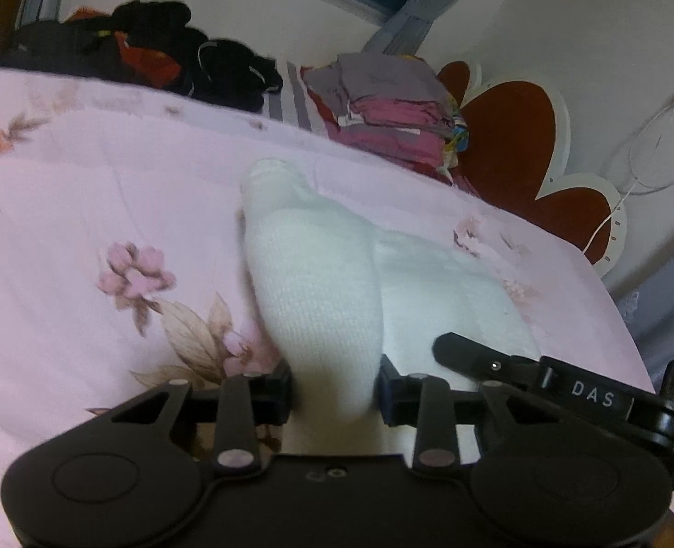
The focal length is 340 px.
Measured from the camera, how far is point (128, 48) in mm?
706

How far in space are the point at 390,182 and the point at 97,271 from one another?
13.91 inches

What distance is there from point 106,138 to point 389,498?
327mm

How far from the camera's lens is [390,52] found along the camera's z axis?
151.2 centimetres

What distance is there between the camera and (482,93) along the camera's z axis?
1.36 metres

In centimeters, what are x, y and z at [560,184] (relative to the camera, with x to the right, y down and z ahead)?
(80.8, -32.7, 101.4)

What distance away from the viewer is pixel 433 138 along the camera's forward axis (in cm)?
124.2

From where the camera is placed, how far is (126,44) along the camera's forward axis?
0.71 m

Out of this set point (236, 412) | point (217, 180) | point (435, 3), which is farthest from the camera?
point (435, 3)

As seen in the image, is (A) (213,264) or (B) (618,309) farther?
(B) (618,309)

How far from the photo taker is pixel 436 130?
123.8cm

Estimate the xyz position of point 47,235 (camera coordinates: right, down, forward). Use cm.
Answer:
(-18.8, -2.6, 16.2)

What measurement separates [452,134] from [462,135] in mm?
57

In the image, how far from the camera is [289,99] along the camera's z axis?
1148 mm

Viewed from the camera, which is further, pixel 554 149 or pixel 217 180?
pixel 554 149

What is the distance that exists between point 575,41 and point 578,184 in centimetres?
74.5

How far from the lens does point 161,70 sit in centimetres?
75.7

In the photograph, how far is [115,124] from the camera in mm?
252

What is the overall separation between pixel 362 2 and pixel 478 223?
159.2 centimetres

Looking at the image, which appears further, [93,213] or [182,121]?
[182,121]

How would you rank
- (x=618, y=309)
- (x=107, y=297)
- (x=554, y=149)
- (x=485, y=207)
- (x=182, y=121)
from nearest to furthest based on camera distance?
(x=107, y=297)
(x=182, y=121)
(x=485, y=207)
(x=618, y=309)
(x=554, y=149)

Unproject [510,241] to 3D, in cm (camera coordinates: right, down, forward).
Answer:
(30.6, -5.8, 54.5)

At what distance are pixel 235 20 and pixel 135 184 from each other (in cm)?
161.3
